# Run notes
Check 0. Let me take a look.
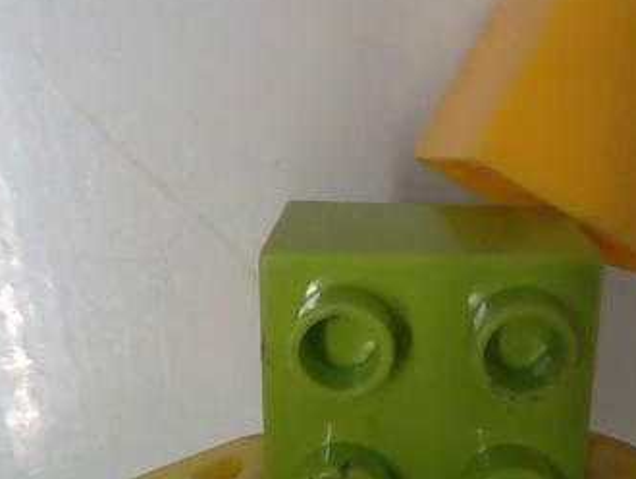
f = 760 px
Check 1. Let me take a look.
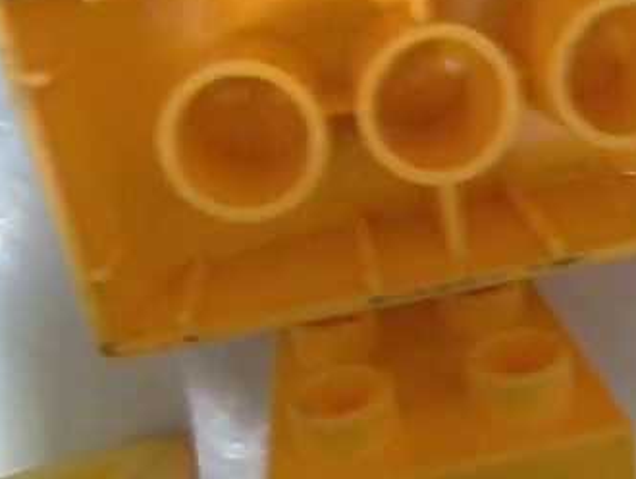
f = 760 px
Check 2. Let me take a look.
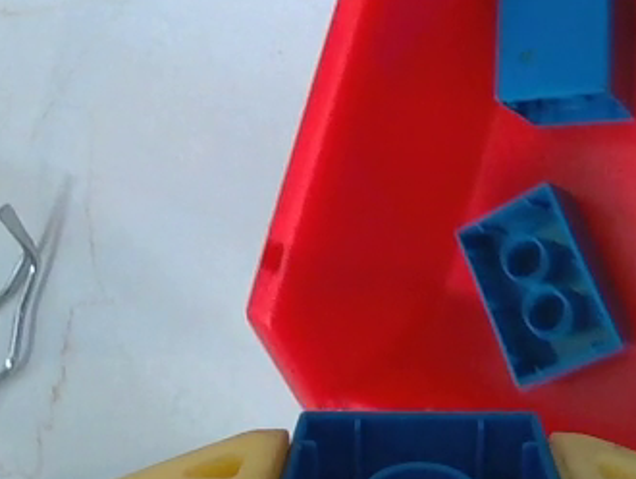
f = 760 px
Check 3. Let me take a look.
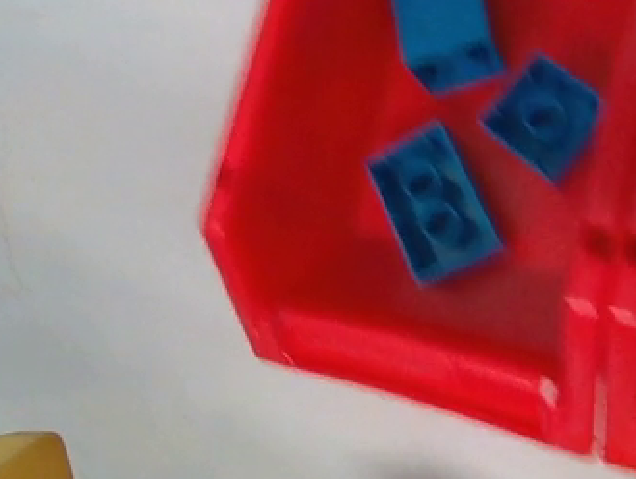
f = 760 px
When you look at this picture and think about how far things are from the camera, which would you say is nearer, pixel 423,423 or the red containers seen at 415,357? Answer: The red containers seen at 415,357.
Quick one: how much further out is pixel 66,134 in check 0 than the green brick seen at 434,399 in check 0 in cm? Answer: About 4.5 centimetres.
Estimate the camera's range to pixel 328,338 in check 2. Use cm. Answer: About 20.7 centimetres.
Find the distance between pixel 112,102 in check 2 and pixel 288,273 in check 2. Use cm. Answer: About 21.1 centimetres.
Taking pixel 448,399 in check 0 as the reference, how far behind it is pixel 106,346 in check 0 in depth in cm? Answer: About 5.4 centimetres.
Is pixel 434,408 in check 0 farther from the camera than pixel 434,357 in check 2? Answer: Nope.
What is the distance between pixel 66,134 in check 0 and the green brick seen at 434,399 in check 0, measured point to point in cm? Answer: About 7.2 centimetres.
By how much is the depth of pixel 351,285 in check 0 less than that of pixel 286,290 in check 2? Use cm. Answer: 12.2 centimetres.
